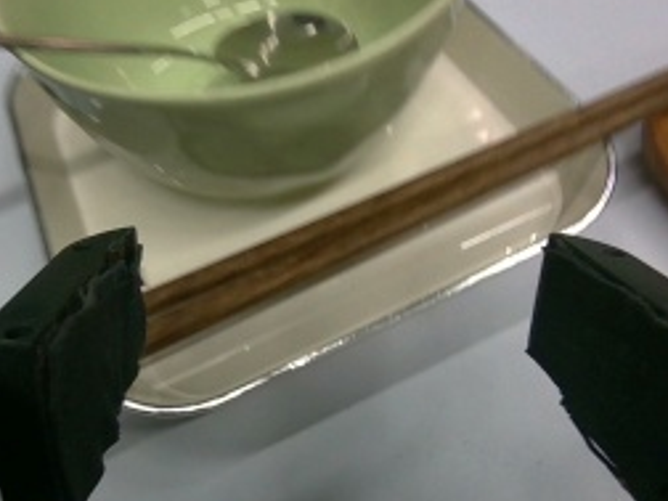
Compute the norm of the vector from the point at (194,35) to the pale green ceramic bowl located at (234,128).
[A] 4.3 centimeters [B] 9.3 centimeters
B
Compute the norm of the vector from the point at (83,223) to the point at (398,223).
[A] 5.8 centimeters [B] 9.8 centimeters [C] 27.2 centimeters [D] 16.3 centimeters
B
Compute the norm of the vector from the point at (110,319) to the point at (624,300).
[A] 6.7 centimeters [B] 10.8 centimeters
A
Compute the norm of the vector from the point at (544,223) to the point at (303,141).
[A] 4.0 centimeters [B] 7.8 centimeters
B
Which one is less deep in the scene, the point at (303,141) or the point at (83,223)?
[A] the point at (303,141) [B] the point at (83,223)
A
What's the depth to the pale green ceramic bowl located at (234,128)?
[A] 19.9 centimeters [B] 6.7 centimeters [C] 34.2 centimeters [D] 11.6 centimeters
D
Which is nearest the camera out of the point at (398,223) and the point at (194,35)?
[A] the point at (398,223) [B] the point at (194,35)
A
